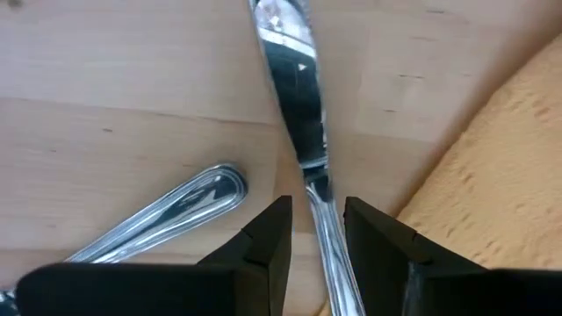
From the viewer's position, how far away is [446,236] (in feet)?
0.435

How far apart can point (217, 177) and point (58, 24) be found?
0.248 feet

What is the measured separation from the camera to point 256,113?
0.110 metres

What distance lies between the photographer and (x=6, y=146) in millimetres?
106

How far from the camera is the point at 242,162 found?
0.379 feet

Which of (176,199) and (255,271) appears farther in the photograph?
(176,199)

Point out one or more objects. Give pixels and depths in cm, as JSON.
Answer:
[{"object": "table knife", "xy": [299, 115], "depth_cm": 10.9}]

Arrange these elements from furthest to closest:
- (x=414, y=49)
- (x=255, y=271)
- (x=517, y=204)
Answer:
1. (x=517, y=204)
2. (x=414, y=49)
3. (x=255, y=271)

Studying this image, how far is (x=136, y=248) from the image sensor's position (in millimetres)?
120

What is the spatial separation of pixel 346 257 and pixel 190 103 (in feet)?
0.308

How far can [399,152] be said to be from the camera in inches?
4.71

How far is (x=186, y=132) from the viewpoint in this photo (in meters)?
0.110

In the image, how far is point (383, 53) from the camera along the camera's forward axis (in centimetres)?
10.7

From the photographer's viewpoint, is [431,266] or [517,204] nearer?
[431,266]

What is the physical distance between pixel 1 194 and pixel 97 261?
0.145 feet

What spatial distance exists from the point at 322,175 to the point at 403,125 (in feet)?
0.128

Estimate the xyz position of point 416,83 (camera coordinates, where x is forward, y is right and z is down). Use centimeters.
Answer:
(11.2, 5.3, -3.1)

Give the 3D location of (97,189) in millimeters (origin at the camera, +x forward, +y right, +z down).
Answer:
(113, -75, 11)
